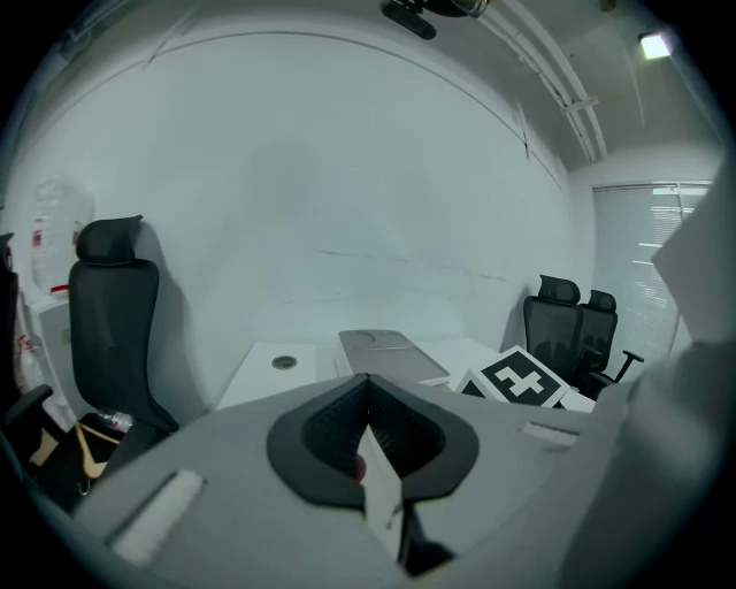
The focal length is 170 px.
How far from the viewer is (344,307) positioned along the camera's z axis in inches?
23.28

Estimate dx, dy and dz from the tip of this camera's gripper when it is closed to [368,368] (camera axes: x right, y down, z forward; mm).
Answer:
(-7, 96, 209)

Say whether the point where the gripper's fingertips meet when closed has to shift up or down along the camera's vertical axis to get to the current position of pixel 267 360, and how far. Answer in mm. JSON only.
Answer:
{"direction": "down", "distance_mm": 140}

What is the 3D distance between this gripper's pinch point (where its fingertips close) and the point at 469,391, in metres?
0.08

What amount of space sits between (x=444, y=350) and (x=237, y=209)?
0.89 meters

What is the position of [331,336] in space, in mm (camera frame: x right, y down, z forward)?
(-128, 159, 591)

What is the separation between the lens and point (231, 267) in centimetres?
45.7

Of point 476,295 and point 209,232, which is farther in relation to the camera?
point 476,295

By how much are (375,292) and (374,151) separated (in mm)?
525

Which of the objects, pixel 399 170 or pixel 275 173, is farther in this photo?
pixel 399 170

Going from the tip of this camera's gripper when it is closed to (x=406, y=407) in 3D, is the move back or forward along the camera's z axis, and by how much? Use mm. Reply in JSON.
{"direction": "back", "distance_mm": 40}

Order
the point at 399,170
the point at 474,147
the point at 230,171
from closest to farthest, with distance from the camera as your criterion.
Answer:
the point at 230,171
the point at 399,170
the point at 474,147

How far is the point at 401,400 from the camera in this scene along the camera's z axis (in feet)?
0.24

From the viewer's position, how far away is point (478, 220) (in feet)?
2.40

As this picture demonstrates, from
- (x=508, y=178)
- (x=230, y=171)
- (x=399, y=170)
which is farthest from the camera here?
(x=508, y=178)

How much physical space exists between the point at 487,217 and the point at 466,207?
16.1 centimetres

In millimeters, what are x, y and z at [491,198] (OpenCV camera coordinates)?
(655, -494, 742)

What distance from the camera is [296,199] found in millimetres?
489

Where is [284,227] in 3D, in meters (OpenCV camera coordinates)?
(-0.260, -0.200, 0.493)

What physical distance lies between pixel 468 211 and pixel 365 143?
53.9 centimetres

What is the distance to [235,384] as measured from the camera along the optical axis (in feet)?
0.99

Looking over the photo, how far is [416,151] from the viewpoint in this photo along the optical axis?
58.1 centimetres

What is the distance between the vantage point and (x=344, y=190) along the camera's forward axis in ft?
1.74

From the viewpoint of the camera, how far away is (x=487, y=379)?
0.12m

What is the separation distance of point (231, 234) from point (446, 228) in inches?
31.32

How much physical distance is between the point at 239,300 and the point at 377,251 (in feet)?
1.60

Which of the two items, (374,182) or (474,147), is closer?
(374,182)
